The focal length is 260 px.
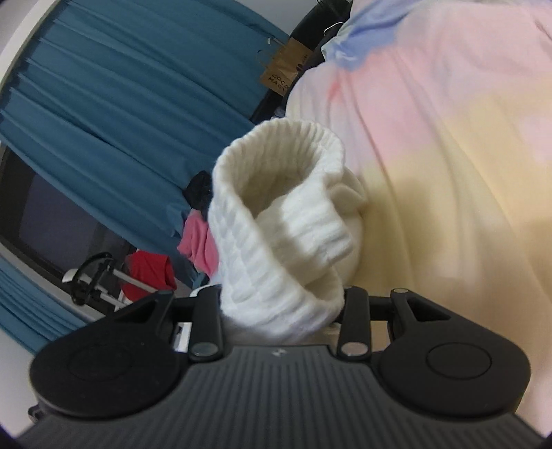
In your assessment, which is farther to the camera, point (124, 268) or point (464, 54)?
point (124, 268)

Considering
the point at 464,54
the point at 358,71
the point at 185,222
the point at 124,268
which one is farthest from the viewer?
the point at 185,222

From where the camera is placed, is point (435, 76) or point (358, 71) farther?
point (358, 71)

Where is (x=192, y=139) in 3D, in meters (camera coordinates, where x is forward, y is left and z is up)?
(1.491, 0.548, 0.490)

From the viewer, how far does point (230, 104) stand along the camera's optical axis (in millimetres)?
1515

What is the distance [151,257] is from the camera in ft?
3.97

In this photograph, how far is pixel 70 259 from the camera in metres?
1.48

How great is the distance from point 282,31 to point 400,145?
179.6cm

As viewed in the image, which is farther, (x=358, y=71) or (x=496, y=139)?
(x=358, y=71)

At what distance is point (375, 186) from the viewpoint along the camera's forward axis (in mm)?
252

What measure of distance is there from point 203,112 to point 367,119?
141.3 cm

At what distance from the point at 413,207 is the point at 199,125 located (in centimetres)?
152.1

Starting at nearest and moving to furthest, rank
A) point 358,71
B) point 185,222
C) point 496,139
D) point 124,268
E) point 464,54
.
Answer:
point 496,139 < point 464,54 < point 358,71 < point 124,268 < point 185,222

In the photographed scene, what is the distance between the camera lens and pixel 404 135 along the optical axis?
247 millimetres

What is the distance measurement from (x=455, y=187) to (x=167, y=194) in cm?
156.7

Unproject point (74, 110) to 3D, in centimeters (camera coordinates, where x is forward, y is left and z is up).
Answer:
(115.1, 132.4, 69.2)

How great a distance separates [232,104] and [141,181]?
75.1cm

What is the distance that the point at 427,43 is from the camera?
26.2 cm

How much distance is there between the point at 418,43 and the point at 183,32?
1.63 m

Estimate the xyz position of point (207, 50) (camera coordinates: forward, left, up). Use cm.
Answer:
(138.2, 47.9, 109.4)

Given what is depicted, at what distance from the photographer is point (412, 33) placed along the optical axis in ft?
0.99

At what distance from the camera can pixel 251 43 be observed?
147.2cm

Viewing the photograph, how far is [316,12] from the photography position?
1022 mm
